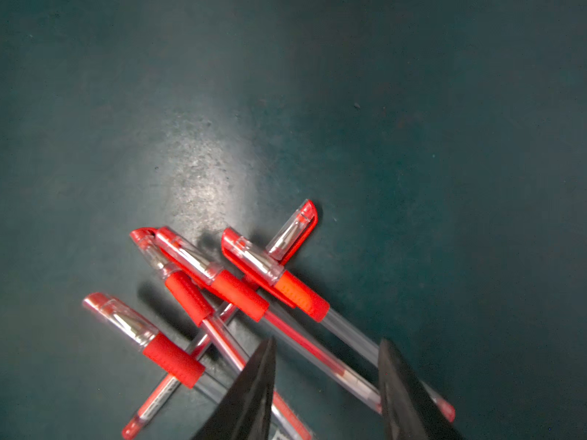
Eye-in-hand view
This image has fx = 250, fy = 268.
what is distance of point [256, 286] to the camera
That's 5.7 inches.
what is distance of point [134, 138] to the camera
That's 6.7 inches.
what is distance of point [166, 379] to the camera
That's 5.7 inches.
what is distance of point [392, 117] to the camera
That's 6.0 inches.
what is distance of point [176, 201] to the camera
That's 6.4 inches.
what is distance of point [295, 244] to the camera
That's 5.8 inches.
